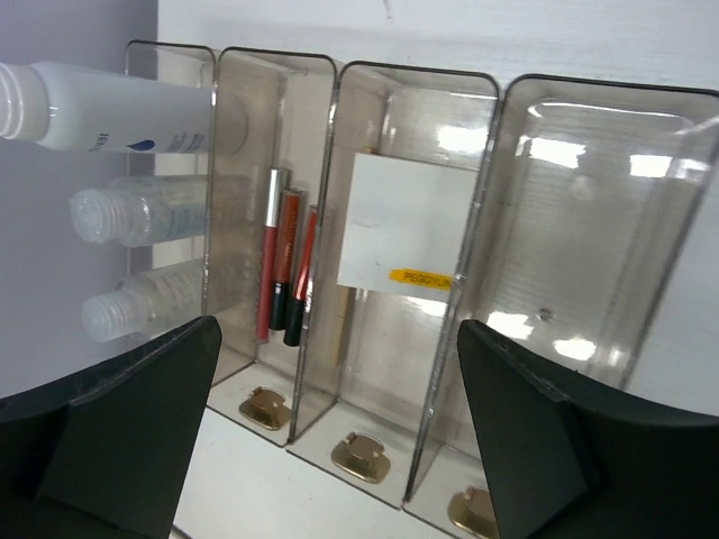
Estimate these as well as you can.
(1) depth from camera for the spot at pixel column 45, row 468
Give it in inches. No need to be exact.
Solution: About 3 inches.
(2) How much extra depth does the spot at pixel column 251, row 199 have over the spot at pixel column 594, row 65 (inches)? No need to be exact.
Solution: About 4 inches.
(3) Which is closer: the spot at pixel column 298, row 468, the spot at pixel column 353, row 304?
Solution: The spot at pixel column 353, row 304.
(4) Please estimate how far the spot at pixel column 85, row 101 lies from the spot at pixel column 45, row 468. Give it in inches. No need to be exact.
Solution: About 8 inches.
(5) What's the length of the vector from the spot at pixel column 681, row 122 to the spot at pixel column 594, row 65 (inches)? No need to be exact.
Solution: About 2 inches.
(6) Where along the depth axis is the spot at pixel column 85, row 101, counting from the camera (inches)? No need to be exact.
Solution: About 9 inches.
